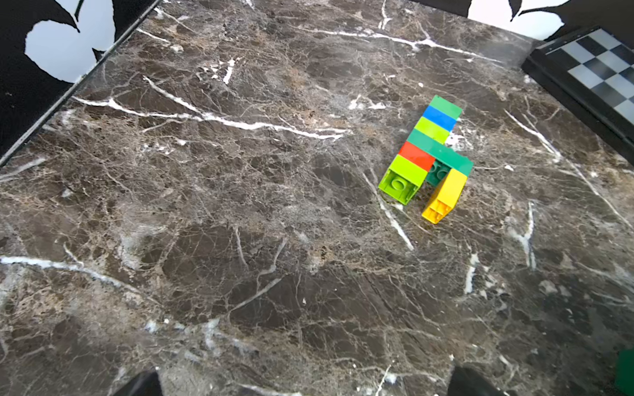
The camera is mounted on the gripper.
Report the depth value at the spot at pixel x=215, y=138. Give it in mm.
300 mm
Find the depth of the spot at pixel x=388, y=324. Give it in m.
0.237 m
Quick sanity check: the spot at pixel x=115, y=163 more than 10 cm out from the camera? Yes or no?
yes
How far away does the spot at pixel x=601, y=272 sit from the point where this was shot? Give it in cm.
29.0 cm
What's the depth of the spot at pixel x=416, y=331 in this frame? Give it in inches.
9.3 in
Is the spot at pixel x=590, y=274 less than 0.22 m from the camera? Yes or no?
no
